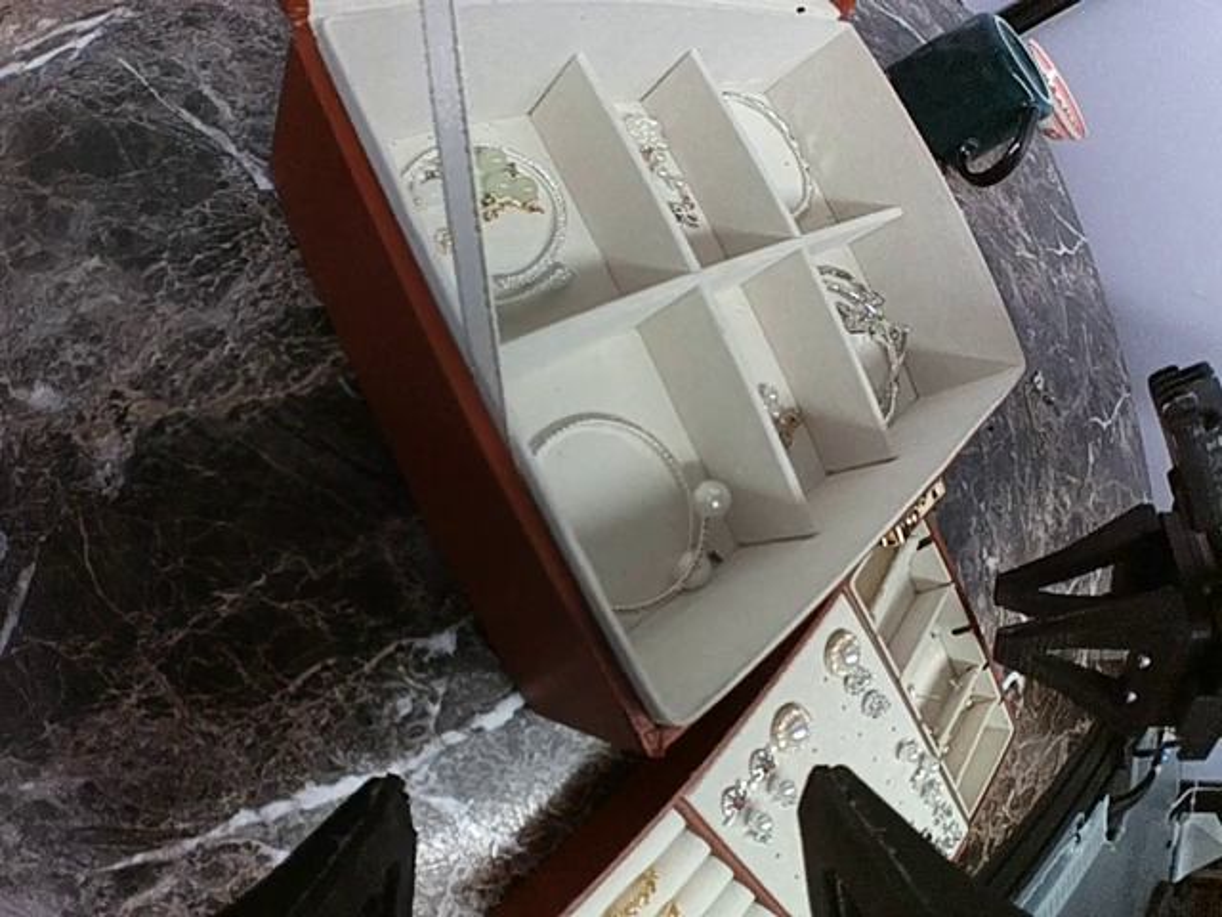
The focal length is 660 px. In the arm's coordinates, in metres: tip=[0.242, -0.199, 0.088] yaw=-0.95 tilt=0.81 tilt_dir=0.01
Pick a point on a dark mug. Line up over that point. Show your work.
Dark mug: pixel (974, 90)
Going straight down, the gripper lands at: (452, 728)
Offset right in the image ~ 0.287 m
Offset up in the image ~ 0.324 m
Image right, in the arm's axes = (cos(yaw), sin(yaw)) = (cos(-0.95), sin(-0.95)) = (0.582, -0.813)
Image up, in the arm's axes = (-sin(yaw), cos(yaw)) = (0.813, 0.582)
Move = offset right * image right + offset up * image up = 0.287 * (0.582, -0.813) + 0.324 * (0.813, 0.582) = (0.430, -0.045) m
Target = tip + move = (0.242, -0.199) + (0.430, -0.045) = (0.672, -0.244) m
Distance to move = sqrt(0.430**2 + (-0.045)**2) = 0.432 m
Lined up already (within 0.02 m)? 0.432 >= 0.02, so no
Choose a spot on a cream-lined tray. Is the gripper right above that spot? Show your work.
Cream-lined tray: pixel (673, 319)
Going straight down, the gripper lands at: (452, 728)
Offset right in the image ~ 0.056 m
Offset up in the image ~ 0.113 m
Image right, in the arm's axes = (cos(yaw), sin(yaw)) = (cos(-0.95), sin(-0.95)) = (0.582, -0.813)
Image up, in the arm's axes = (-sin(yaw), cos(yaw)) = (0.813, 0.582)
Move = offset right * image right + offset up * image up = 0.056 * (0.582, -0.813) + 0.113 * (0.813, 0.582) = (0.124, 0.020) m
Target = tip + move = (0.242, -0.199) + (0.124, 0.020) = (0.366, -0.179) m
Distance to move = sqrt(0.124**2 + 0.020**2) = 0.126 m
Lined up (within 0.02 m)? 0.126 >= 0.02, so no
